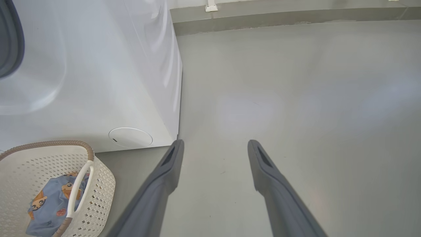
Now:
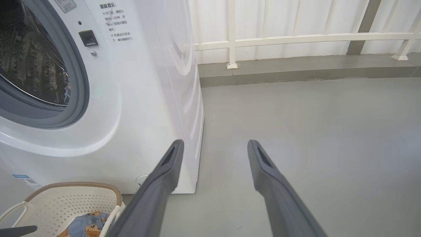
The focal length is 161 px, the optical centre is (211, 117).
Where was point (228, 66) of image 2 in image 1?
[207, 8]
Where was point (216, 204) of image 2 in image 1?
[199, 152]
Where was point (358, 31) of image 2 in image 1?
out of view
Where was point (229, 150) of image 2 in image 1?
[210, 101]
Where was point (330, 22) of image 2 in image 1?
out of view
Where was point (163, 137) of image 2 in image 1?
[125, 80]
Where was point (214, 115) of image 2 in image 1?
[193, 66]
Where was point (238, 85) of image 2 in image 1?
[219, 31]
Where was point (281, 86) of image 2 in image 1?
[266, 31]
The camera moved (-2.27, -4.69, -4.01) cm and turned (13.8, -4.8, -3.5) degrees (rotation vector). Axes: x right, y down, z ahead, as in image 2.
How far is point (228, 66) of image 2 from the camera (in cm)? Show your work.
In image 1: (207, 8)
Lens distortion: small
Without the rotation = (207, 8) rotated by (-13.8, 4.8, 3.5) degrees = (225, 58)
Parallax in y = 58 − 66 = -8 px, too small to triangulate
Depth ≈ 103.7 cm
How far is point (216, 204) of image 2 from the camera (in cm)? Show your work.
In image 1: (199, 152)
Lens distortion: small
Without the rotation = (199, 152) rotated by (-13.8, 4.8, 3.5) degrees = (209, 195)
Parallax in y = 195 − 204 = -9 px, too small to triangulate
Depth ≈ 48.1 cm
